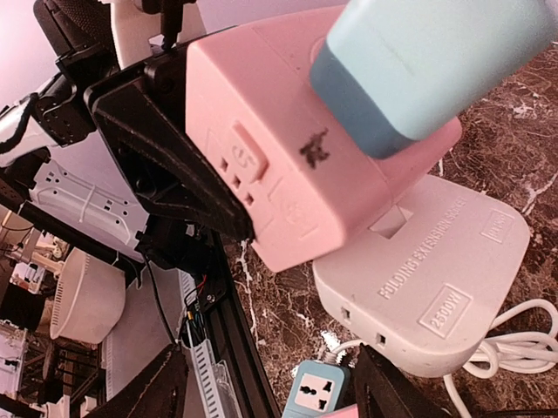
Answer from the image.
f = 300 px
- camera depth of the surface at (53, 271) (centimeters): 105
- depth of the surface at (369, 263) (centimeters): 8
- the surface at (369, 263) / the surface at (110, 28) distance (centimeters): 20
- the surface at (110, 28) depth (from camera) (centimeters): 15
